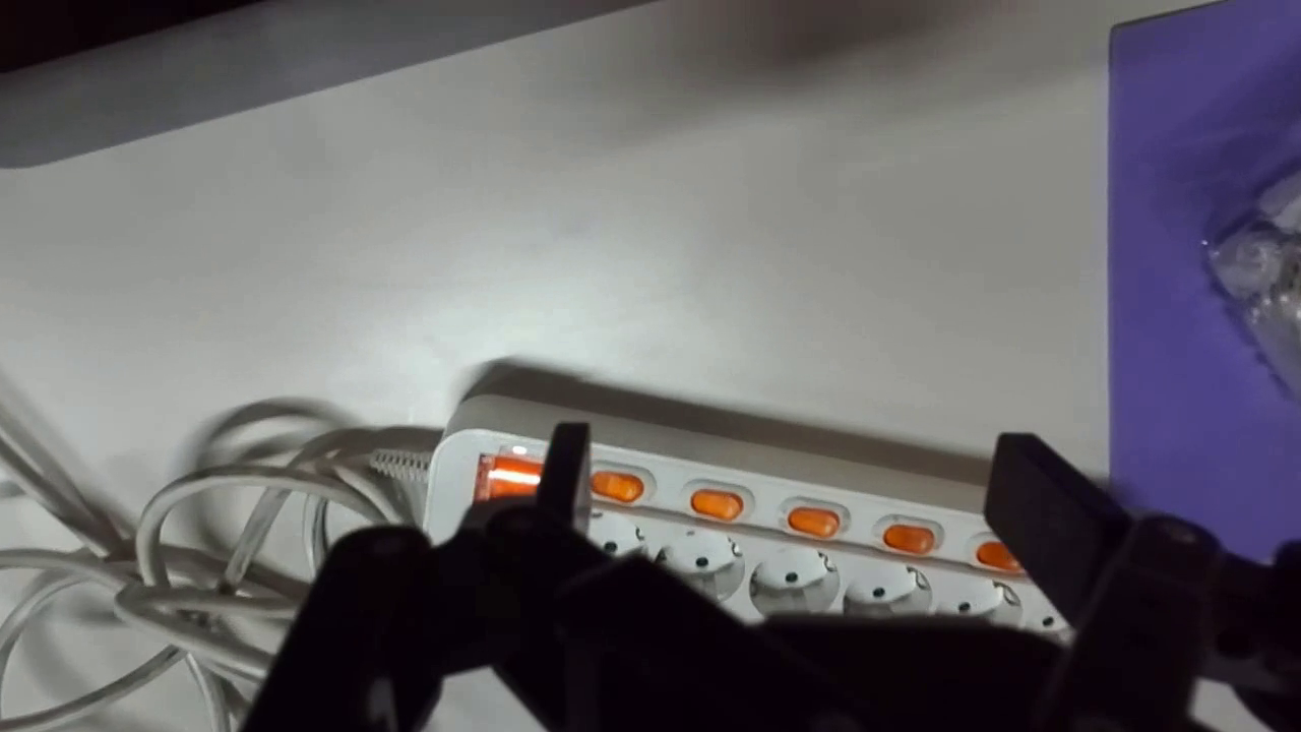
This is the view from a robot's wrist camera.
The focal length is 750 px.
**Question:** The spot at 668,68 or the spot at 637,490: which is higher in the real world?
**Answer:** the spot at 637,490

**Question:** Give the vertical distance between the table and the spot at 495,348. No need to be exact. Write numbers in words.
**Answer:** zero centimetres

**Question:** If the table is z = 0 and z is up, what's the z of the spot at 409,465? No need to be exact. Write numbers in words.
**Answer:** two centimetres

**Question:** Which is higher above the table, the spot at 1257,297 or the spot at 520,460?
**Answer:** the spot at 520,460

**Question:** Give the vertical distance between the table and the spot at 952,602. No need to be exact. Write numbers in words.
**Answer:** three centimetres

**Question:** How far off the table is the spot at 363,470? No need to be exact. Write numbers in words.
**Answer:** two centimetres

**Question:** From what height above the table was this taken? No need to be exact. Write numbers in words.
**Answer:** thirty centimetres

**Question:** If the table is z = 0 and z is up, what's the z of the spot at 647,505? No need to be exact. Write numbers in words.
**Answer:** three centimetres

